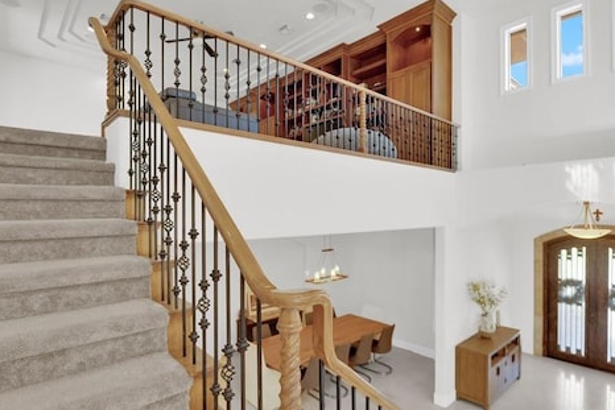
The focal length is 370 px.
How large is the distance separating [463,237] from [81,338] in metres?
5.31

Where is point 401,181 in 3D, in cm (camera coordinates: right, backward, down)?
(116, -459, -28)

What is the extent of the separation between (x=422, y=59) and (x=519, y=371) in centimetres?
559

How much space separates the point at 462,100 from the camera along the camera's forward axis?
243 inches

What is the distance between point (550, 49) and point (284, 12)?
165 inches

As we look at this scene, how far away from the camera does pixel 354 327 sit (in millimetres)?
6719

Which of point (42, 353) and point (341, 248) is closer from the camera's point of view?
point (42, 353)

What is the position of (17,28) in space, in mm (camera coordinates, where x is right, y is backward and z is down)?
(-4958, -6359, -3014)

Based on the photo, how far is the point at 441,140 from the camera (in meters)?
5.82

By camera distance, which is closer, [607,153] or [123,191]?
[123,191]

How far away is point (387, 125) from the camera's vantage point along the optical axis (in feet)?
17.4

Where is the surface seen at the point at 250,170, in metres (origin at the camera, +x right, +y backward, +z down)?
(-0.49, -3.12, -0.28)

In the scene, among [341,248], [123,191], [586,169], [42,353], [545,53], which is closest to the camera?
[42,353]

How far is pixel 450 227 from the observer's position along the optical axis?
541 centimetres

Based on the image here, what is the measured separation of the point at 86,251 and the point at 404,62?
6.22 m

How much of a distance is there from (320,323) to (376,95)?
364cm

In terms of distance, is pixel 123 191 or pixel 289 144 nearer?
pixel 123 191

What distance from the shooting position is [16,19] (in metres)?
6.08

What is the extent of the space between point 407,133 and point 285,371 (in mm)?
4955

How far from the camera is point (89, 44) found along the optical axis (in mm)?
6976

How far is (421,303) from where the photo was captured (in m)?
7.44

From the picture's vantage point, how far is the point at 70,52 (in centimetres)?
720

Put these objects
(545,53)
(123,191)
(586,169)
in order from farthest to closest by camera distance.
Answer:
1. (545,53)
2. (586,169)
3. (123,191)
